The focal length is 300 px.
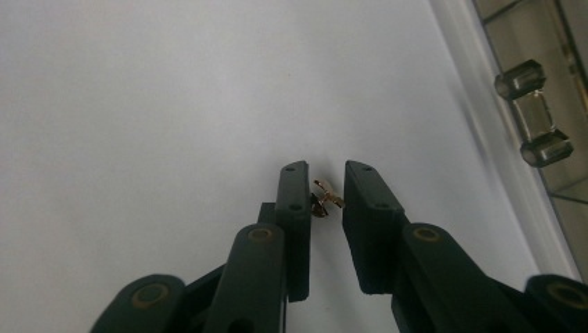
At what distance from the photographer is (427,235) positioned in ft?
0.22

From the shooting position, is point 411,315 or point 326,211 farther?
point 326,211

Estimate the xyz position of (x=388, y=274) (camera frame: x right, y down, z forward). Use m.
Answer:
(0.024, 0.027, 0.074)

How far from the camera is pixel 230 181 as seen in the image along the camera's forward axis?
116mm

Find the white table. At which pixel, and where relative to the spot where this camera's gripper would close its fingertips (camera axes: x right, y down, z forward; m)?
[139,104], offset (-0.067, -0.030, 0.000)

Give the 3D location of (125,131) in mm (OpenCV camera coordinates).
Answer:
(-63, -13, 113)

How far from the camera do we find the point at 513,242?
4.76 inches

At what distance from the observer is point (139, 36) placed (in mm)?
110

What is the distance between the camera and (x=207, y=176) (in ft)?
0.38

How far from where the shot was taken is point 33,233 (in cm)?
11.5

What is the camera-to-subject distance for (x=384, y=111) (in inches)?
4.52

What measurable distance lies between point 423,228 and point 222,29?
95 mm

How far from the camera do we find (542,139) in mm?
100

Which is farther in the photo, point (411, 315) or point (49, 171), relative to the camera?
point (49, 171)

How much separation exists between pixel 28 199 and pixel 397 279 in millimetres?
133

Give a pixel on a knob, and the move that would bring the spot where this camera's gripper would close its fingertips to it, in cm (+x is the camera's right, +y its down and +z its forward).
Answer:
[533,110], offset (7.1, -2.5, -1.3)

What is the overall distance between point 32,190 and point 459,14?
0.17m

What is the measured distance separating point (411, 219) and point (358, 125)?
4.3cm
